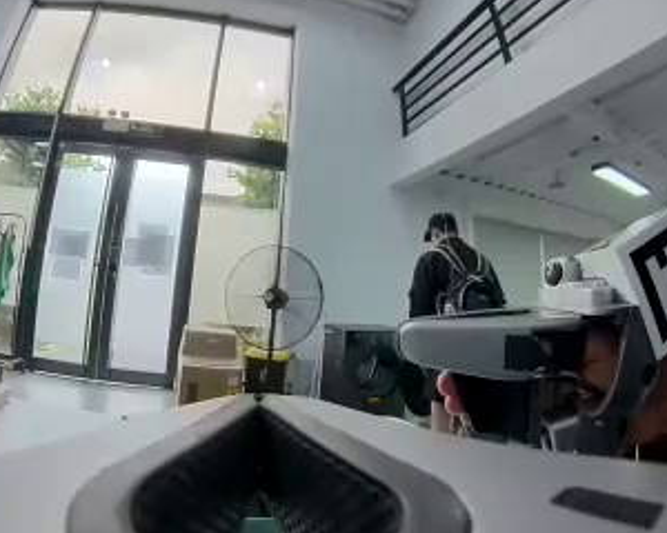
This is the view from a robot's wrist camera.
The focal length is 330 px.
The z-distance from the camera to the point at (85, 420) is 1.9 feet.
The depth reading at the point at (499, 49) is 8.4 feet.
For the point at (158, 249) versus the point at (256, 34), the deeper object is the point at (256, 34).
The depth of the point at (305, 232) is 11.7 feet.
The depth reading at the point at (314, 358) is 11.0 feet.
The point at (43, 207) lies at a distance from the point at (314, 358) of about 10.7 feet.
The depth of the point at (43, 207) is 8.6 feet.
